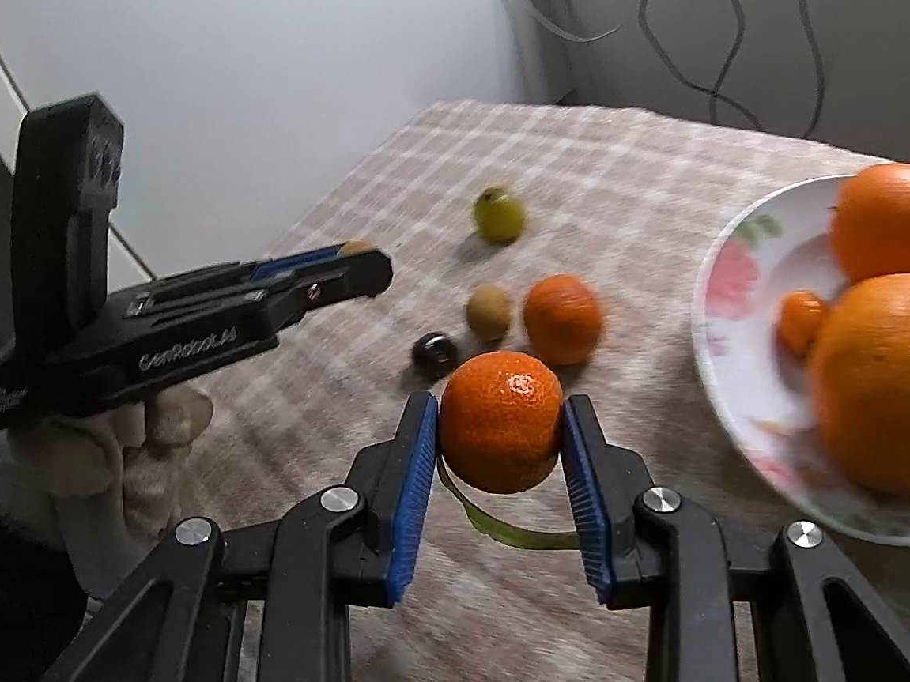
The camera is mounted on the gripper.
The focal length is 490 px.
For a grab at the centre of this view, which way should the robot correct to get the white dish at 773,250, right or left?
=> right
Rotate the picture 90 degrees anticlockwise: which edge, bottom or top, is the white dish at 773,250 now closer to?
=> top
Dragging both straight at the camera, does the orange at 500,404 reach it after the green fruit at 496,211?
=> no
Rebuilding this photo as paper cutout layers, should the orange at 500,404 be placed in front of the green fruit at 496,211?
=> yes
